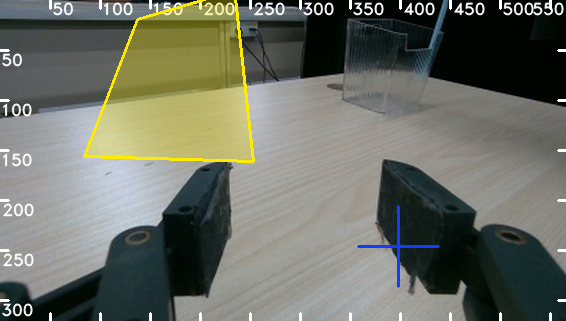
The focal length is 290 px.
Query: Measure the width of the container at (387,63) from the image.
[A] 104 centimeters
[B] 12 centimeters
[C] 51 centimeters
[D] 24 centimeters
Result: B
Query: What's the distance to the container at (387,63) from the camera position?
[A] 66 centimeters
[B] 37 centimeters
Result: B
